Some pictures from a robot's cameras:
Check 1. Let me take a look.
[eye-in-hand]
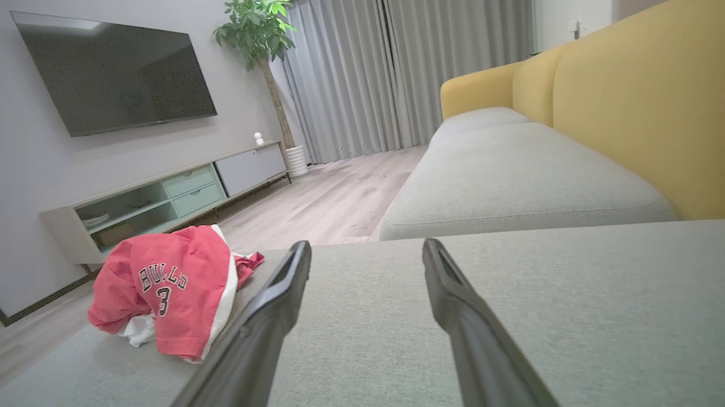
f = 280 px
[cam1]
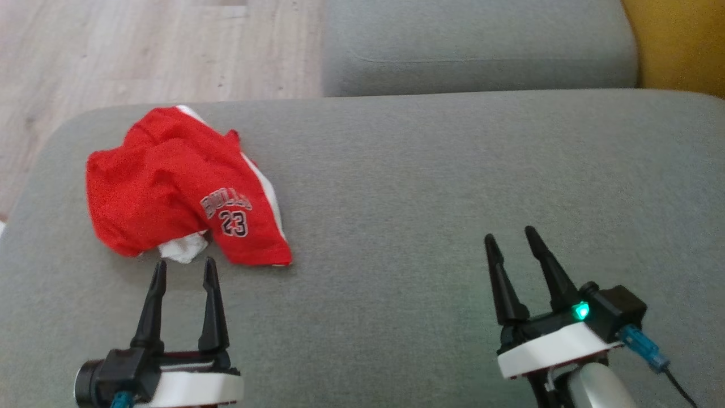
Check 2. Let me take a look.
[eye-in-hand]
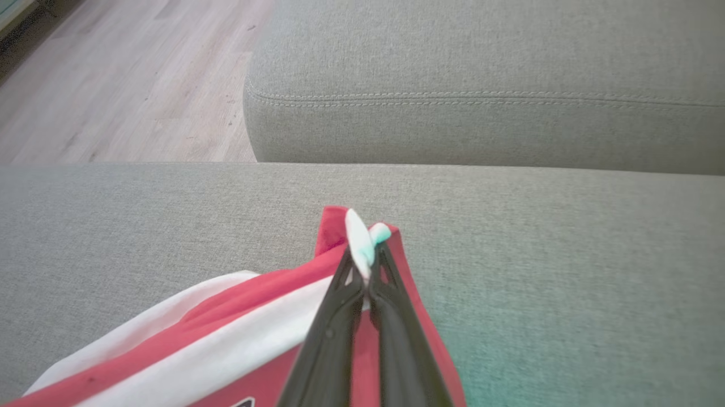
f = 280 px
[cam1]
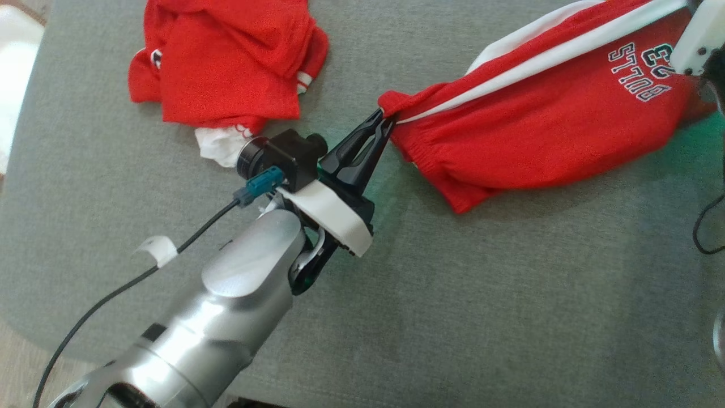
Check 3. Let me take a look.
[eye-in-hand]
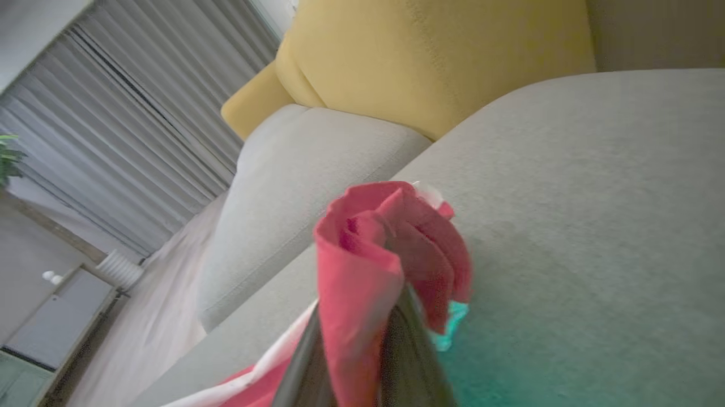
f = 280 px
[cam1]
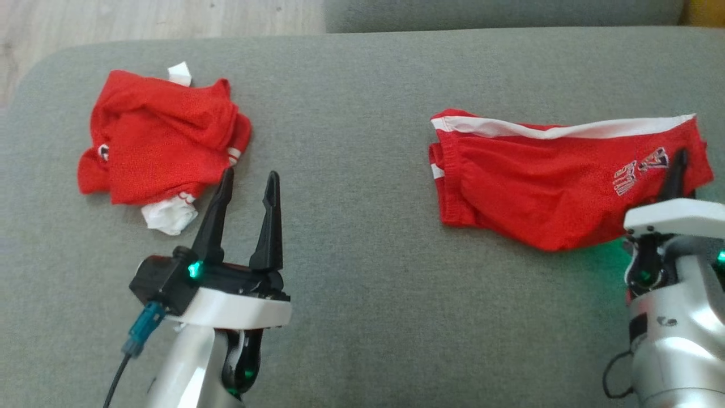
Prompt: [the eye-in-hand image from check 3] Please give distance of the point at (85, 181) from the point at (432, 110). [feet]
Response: 12.9

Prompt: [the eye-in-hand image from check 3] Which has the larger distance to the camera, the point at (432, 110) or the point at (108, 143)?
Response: point at (108, 143)

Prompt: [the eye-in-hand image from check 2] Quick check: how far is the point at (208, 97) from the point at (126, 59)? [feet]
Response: 2.0

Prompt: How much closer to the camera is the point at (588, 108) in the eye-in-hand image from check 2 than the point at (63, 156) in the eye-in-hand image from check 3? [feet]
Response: 8.2

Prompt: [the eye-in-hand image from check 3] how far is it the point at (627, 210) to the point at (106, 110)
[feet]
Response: 12.9

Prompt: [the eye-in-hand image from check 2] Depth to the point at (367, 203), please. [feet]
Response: 0.6

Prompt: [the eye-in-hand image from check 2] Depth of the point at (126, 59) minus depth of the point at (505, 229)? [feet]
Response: 3.1

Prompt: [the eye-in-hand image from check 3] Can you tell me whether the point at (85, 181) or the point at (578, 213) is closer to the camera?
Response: point at (578, 213)

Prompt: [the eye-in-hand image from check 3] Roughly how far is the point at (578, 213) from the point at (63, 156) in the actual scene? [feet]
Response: 13.7

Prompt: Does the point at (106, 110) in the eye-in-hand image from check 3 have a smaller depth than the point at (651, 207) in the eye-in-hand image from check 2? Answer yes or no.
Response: No.

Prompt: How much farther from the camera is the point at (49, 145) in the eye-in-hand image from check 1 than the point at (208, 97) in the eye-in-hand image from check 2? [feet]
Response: 2.3

